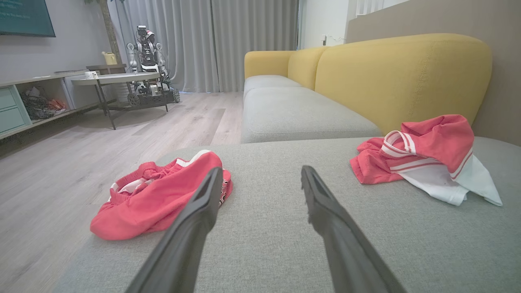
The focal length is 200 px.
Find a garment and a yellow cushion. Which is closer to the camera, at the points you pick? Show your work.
Garment: at (422, 155), depth ≈ 32.0 cm
Yellow cushion: at (413, 77), depth ≈ 67.7 cm
Comparison: 32.0 < 67.7
Answer: garment
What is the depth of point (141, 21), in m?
3.26
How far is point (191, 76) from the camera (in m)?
3.69
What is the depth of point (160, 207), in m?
0.29
